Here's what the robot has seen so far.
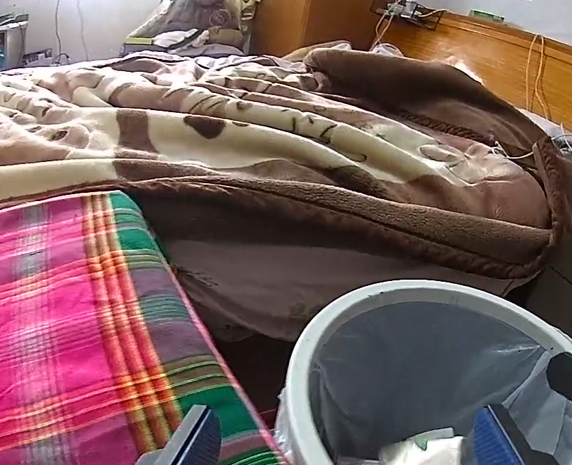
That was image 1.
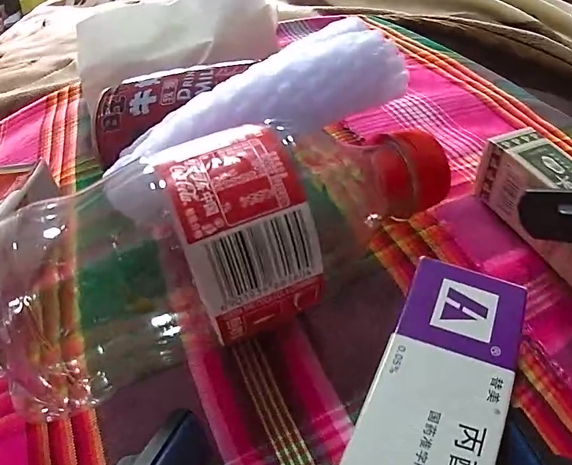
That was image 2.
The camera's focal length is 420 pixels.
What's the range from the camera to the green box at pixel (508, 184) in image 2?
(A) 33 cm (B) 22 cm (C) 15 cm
C
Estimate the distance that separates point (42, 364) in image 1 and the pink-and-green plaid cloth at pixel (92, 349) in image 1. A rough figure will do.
3 cm
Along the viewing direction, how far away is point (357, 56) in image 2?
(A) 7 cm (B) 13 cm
B
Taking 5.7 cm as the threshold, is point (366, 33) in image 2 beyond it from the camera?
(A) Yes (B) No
A
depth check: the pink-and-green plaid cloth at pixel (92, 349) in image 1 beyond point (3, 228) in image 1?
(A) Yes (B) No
B
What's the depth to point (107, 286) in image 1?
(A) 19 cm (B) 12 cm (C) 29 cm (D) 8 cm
C
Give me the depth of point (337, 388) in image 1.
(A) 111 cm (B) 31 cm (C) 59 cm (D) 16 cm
B
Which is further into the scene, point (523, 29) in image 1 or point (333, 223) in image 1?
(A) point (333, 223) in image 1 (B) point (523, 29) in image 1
B
